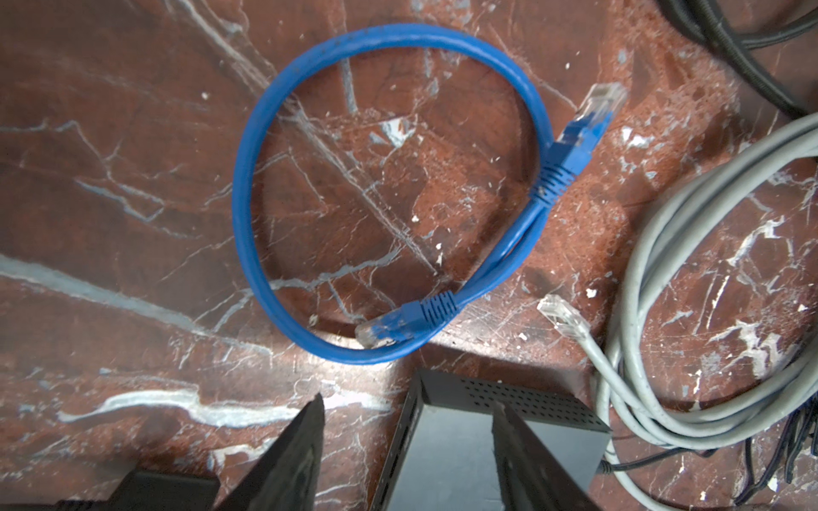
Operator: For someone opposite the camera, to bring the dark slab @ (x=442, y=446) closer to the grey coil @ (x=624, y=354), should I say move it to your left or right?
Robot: left
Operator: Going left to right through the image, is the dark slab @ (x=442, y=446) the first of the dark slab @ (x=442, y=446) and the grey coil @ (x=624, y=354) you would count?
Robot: yes
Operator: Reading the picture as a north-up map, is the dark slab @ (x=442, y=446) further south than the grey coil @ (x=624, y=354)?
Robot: yes
